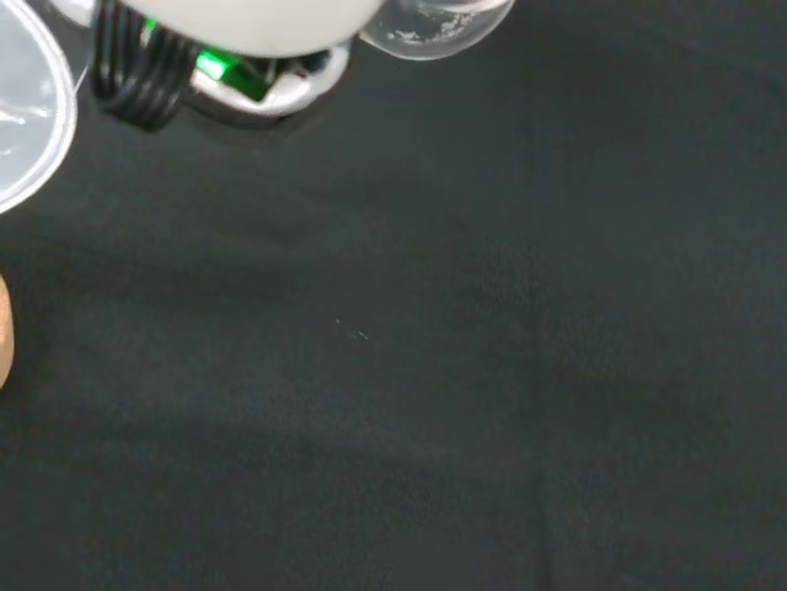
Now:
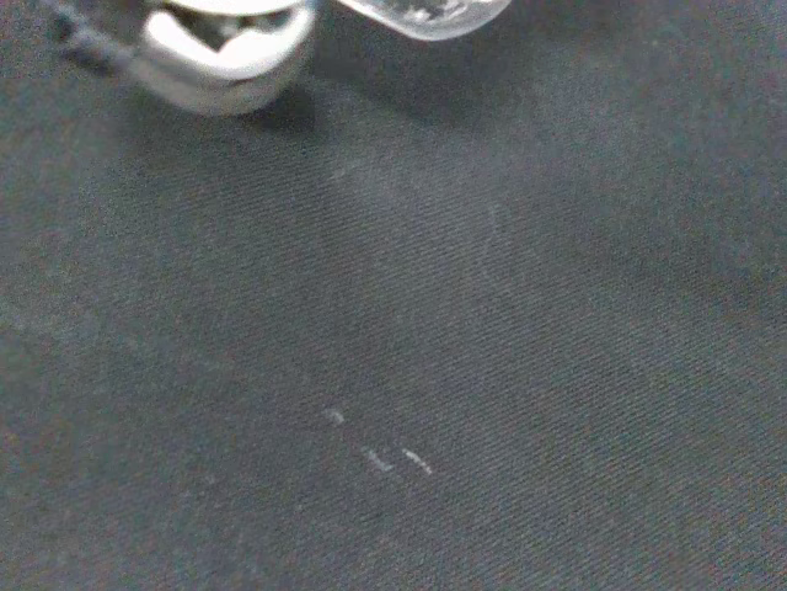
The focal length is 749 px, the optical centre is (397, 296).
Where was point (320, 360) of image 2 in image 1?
[335, 301]
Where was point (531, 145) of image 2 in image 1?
[399, 236]
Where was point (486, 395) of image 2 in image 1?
[389, 313]
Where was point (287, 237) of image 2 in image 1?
[320, 263]
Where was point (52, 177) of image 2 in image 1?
[245, 244]
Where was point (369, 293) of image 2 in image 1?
[348, 281]
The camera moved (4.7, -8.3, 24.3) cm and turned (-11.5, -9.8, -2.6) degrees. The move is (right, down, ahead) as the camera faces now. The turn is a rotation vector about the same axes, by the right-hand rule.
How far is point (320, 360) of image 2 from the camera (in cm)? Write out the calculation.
Match in image 1: (335, 301)
Lens distortion: small
Corrected for the turn = (335, 301) rotated by (11.5, 9.8, 2.6) degrees = (467, 149)
Parallax in y = 149 - 360 = -211 px
Pixels from centre = 149 - 296 = -147 px
Depth = (focal length × move down - pixels from centre × move ahead) / parallax = (749 × (-8.3) - (-147) × 24.3) / (-211) = (-6216.7 - (-3572.1)) / (-211) = -2644.6 / (-211) = 12.5 cm
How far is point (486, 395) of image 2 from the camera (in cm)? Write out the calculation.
Match in image 1: (389, 313)
Lens distortion: small
Corrected for the turn = (389, 313) rotated by (11.5, 9.8, 2.6) degrees = (522, 163)
Parallax in y = 163 - 395 = -232 px
Pixels from centre = 163 - 296 = -133 px
Depth = (focal length × move down - pixels from centre × move ahead) / parallax = (749 × (-8.3) - (-133) × 24.3) / (-232) = (-6216.7 - (-3231.9)) / (-232) = -2984.8 / (-232) = 12.9 cm
